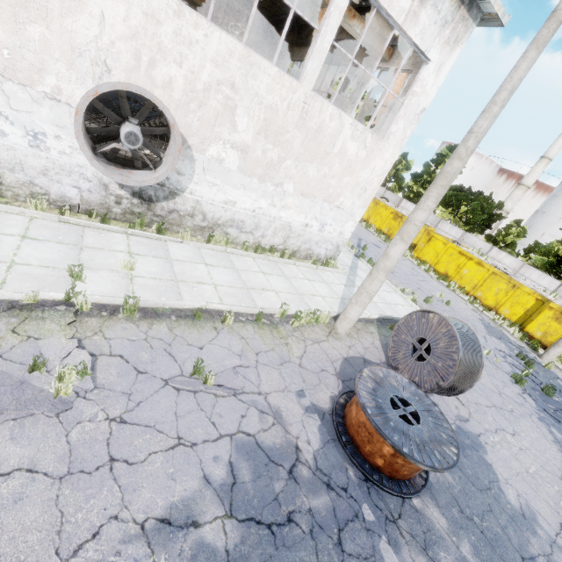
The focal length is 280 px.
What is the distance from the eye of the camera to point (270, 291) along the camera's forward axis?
28.2 ft

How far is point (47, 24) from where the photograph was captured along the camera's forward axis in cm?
548

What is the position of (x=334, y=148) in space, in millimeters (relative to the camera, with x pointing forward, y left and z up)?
(9727, -1839, 4575)

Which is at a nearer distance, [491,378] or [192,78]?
[192,78]

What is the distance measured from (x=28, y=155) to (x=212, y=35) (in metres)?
5.13

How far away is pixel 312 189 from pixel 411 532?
9.44 m

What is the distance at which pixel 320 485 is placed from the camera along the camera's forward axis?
4270mm

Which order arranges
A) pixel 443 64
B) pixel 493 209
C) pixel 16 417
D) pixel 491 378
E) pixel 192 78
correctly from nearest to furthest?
pixel 16 417 < pixel 192 78 < pixel 443 64 < pixel 491 378 < pixel 493 209

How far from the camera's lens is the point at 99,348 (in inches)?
180

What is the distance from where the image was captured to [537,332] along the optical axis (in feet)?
57.6

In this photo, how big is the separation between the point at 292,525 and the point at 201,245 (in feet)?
24.1

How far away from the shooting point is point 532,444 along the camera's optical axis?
7785 millimetres

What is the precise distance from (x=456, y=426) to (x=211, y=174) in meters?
9.51

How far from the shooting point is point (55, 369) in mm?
4008

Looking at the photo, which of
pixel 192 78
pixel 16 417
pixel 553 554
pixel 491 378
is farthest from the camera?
pixel 491 378

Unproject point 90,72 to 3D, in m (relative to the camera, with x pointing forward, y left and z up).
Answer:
(6.12, 4.14, 4.55)

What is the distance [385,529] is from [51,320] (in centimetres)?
609

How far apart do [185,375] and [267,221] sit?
677cm

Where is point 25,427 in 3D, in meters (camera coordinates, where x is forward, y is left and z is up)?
(3.32, 3.02, -1.73)

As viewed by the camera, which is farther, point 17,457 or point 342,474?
point 342,474

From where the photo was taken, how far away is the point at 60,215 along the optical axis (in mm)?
6898

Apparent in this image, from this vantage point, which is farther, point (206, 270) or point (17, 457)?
point (206, 270)

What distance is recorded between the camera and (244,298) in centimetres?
767
